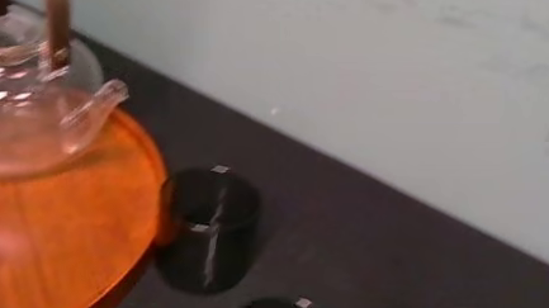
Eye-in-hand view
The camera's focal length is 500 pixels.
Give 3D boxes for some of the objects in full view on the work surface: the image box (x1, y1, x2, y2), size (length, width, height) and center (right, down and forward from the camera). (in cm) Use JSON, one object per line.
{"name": "black glass cup", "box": [156, 166, 261, 294], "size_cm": [6.9, 6.3, 5.8], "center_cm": [-4.4, 5.1, 34.3]}

